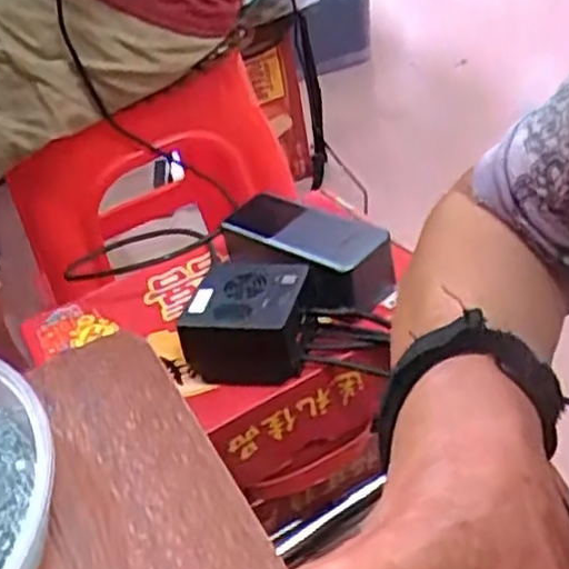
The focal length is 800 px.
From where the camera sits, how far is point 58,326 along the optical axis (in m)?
0.605

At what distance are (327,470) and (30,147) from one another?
1.503 feet

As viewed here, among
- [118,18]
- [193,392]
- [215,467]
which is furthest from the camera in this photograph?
[118,18]

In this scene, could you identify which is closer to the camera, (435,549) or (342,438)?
(435,549)

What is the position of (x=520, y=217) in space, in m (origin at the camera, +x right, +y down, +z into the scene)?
(0.095, -0.027, 0.327)

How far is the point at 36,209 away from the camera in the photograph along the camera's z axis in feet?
2.978

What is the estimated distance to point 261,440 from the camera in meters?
0.531

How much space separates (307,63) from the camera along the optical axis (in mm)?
1443

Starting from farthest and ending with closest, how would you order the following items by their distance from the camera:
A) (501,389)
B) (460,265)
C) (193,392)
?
(193,392), (460,265), (501,389)

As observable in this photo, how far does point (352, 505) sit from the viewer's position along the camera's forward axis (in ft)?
2.045

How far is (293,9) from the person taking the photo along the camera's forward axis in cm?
128.1

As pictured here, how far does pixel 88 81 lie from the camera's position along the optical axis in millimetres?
775

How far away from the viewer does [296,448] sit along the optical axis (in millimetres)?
547

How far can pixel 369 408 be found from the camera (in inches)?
21.98

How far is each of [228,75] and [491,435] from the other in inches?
29.54

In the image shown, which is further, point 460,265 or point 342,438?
point 342,438

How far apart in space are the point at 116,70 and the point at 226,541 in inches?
21.66

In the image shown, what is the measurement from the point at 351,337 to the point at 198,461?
17.4 centimetres

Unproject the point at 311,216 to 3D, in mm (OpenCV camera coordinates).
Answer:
(20, -50, 585)

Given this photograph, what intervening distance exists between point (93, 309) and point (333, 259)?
197 millimetres

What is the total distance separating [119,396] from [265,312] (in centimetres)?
11.5

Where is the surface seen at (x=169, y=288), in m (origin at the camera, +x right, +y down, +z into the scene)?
(-0.091, 0.003, 0.629)

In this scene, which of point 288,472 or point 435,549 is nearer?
point 435,549
